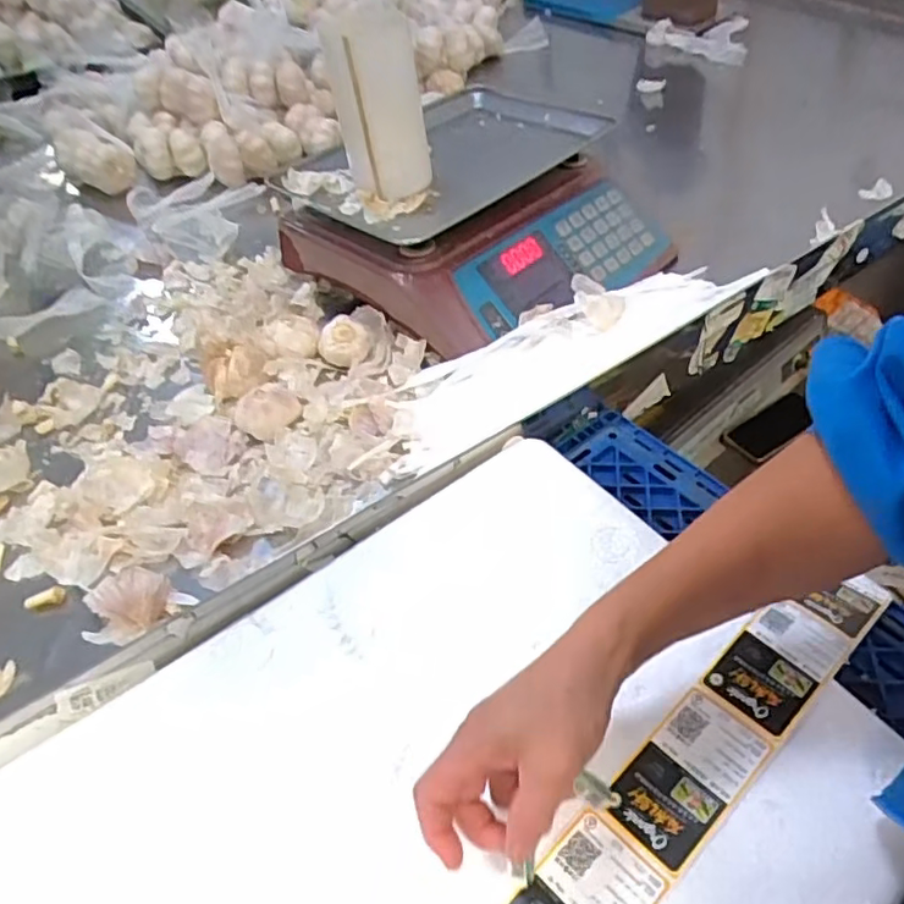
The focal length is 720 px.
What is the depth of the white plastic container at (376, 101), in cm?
69.2
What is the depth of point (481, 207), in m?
0.72
